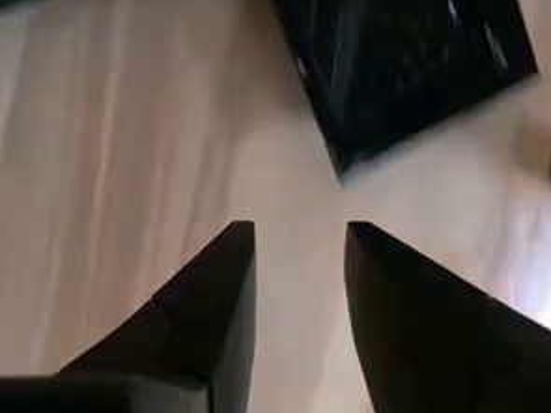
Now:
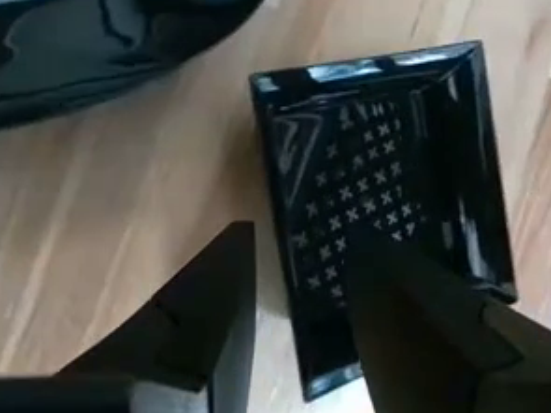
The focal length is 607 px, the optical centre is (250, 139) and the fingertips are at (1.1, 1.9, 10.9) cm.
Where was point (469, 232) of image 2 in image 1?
[492, 41]
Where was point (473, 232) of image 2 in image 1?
[495, 40]
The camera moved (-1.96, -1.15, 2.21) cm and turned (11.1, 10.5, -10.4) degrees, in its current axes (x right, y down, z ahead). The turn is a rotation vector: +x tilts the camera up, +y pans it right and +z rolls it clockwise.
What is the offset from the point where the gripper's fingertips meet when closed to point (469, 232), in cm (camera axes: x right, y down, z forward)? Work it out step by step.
Match in image 1: (492, 41)
Lens distortion: small
Without the rotation = (492, 41) rotated by (-11.1, -10.5, 10.4) degrees = (372, 194)
Disparity in x = 372 - 469 = -97 px
Pixels from centre = 372 - 250 = 122 px
Depth = (focal length × move right - pixels from centre × move ahead) / disparity = (607 × (-1.96) - 122 × 2.21) / (-97) = (-1189.72 - 269.62) / (-97) = -1459.34 / (-97) = 15.0 cm
Right of the camera = (x - centre x) × depth / focal length = (469 - 250) × 15.0 / 607 = 5.4 cm
Down from the camera = (y - centre y) × depth / focal length = (232 - 139) × 15.0 / 607 = 2.3 cm
From the fingertips = (right, down, depth) - fingertips = (5.4, 2.3, 15.0) - (1.1, 1.9, 10.9) = (4.3, 0.4, 4.1) cm
Between the fingers? no
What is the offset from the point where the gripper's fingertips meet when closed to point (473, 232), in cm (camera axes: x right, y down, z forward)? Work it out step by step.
Match in image 1: (495, 40)
Lens distortion: small
Without the rotation = (495, 40) rotated by (-11.1, -10.5, 10.4) degrees = (375, 194)
Disparity in x = 375 - 473 = -98 px
Pixels from centre = 375 - 250 = 125 px
Depth = (focal length × move right - pixels from centre × move ahead) / disparity = (607 × (-1.96) - 125 × 2.21) / (-98) = (-1189.72 - 276.25) / (-98) = -1465.97 / (-98) = 15.0 cm
Right of the camera = (x - centre x) × depth / focal length = (473 - 250) × 15.0 / 607 = 5.5 cm
Down from the camera = (y - centre y) × depth / focal length = (232 - 139) × 15.0 / 607 = 2.3 cm
From the fingertips = (right, down, depth) - fingertips = (5.5, 2.3, 15.0) - (1.1, 1.9, 10.9) = (4.4, 0.4, 4.1) cm
Between the fingers? no
